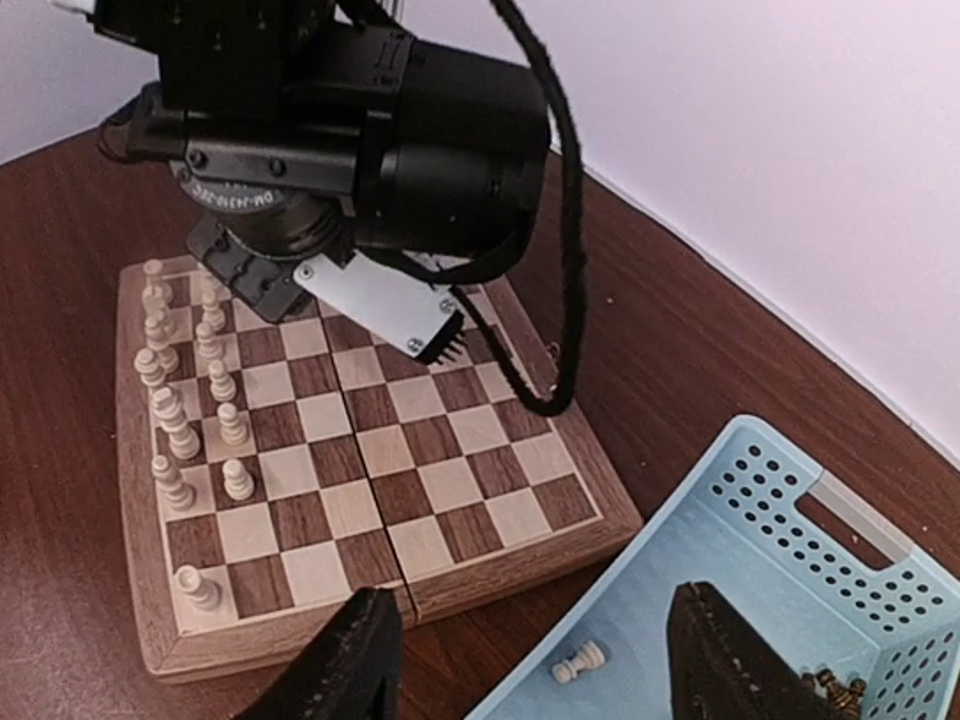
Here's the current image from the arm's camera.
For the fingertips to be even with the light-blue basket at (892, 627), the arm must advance 5.1 inches.
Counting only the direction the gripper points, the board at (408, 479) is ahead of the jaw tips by 7.5 inches.
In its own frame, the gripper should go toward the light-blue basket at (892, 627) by 9.4 inches right and 9.2 inches down.
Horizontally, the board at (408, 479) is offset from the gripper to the left.
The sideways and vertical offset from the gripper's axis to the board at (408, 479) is 2.7 inches left and 5.3 inches down.
